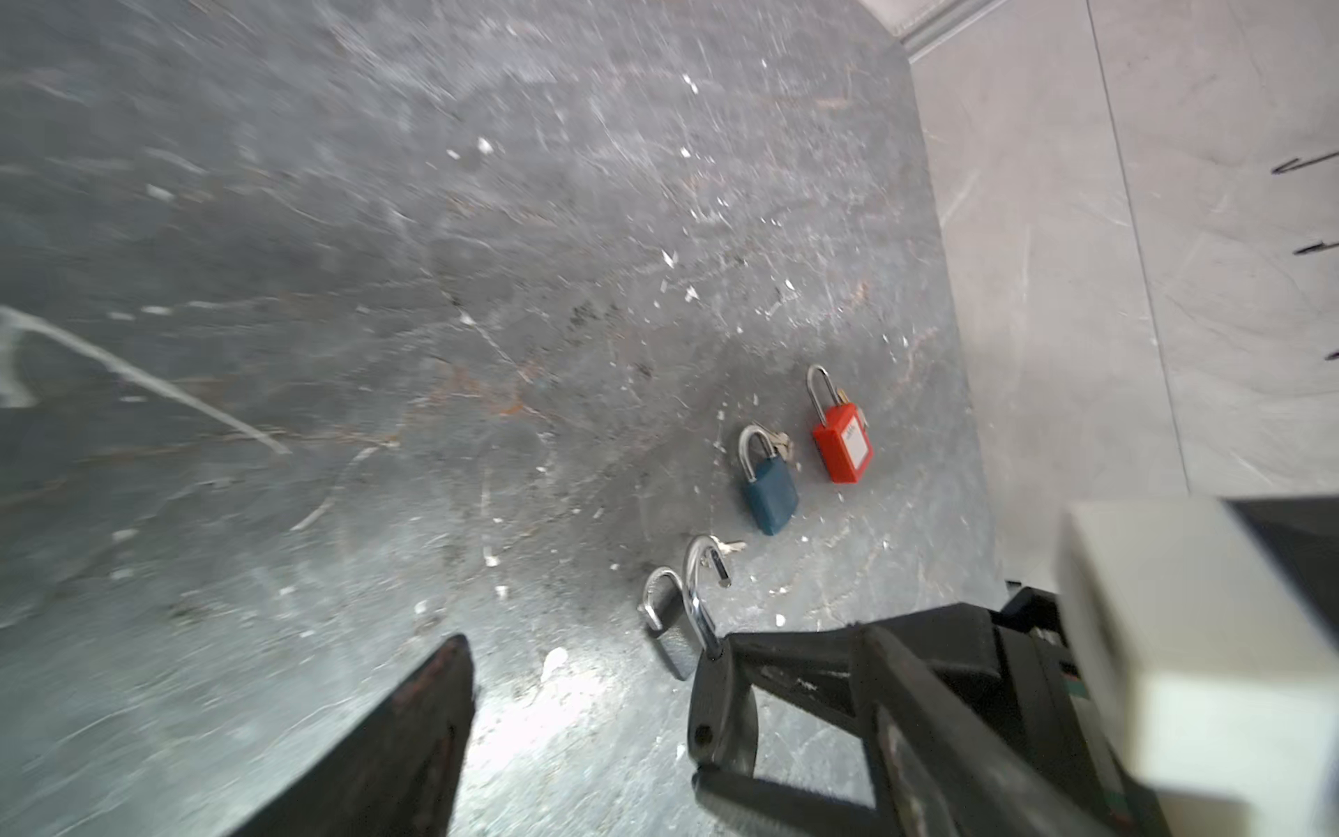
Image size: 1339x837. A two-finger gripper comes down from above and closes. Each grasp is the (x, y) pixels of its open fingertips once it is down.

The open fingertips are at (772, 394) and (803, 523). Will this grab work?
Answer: No

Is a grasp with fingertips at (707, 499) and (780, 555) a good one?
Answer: No

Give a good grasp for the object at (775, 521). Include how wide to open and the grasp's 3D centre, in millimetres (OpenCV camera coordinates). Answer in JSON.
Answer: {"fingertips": [[746, 409], [778, 538]], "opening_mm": 83, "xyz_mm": [62, 47, 307]}

